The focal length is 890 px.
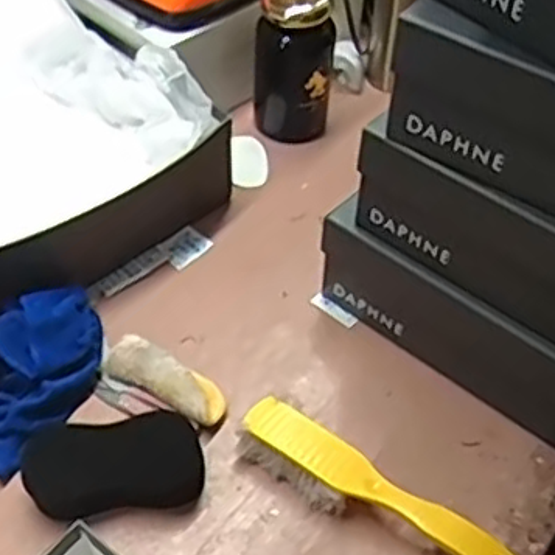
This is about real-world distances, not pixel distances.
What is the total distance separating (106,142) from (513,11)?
1.378ft

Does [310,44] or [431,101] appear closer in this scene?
[431,101]

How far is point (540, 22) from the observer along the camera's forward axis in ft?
1.697

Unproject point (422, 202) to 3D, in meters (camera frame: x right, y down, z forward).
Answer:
(0.104, -0.053, 0.642)

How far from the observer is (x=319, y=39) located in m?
0.858

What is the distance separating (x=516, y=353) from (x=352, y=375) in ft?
0.452

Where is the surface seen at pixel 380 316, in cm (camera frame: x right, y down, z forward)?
(8.6, 3.4, 74.4)

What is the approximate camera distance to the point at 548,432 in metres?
0.691

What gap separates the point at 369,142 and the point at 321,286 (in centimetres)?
17.5

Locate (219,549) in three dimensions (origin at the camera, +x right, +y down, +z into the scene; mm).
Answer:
(-41, 194, 621)

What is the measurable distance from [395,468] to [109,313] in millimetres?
275

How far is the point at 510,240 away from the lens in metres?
0.600

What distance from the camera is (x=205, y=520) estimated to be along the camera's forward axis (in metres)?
0.641

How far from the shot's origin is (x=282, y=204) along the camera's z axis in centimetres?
86.0

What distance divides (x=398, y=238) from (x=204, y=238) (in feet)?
0.703

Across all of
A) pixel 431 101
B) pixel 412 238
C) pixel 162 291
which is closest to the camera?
pixel 431 101

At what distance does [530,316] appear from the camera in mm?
628

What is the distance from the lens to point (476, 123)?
1.899 feet

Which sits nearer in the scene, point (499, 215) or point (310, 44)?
point (499, 215)

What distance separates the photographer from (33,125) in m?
0.841

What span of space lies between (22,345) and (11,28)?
1.112 ft

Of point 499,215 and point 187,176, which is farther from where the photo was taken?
point 187,176

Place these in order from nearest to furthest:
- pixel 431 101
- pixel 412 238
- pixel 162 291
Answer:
pixel 431 101 → pixel 412 238 → pixel 162 291
